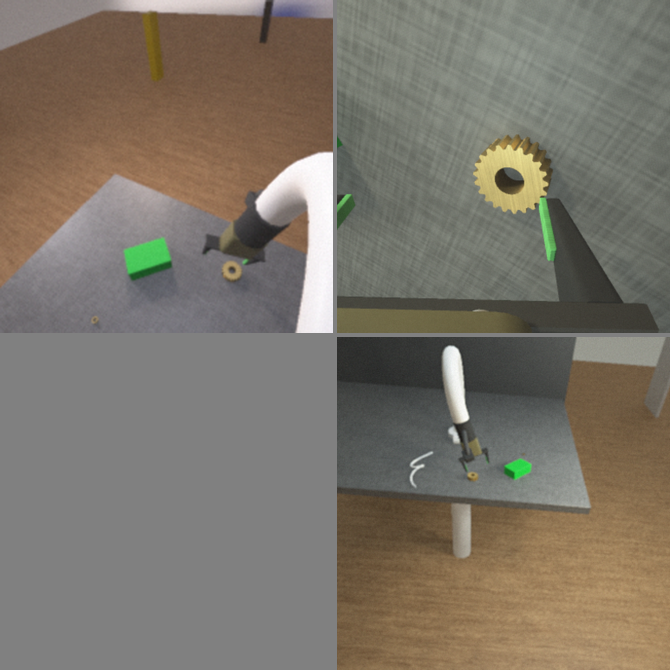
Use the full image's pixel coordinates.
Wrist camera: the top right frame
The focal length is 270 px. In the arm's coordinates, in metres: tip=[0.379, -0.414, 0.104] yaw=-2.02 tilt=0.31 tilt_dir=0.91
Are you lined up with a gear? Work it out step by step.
Gear: pixel (505, 185)
Where the gripper would land: (478, 165)
Gap right in the picture ~ 0.011 m
Gap up in the picture ~ -0.012 m
Picture right, in the arm's axes = (cos(yaw), sin(yaw)) = (cos(-2.02), sin(-2.02)) = (-0.434, -0.901)
Picture up, in the arm's axes = (-sin(yaw), cos(yaw)) = (0.901, -0.434)
Move = gap right * picture right + gap up * picture up = 0.011 * (-0.434, -0.901) + (-0.012) * (0.901, -0.434) = (-0.016, -0.005) m
Target = tip + move = (0.379, -0.414) + (-0.016, -0.005) = (0.363, -0.419) m
Length of the move = sqrt((-0.016)**2 + (-0.005)**2) = 0.017 m
Lined up (within 0.02 m)? 0.017 < 0.02, so yes
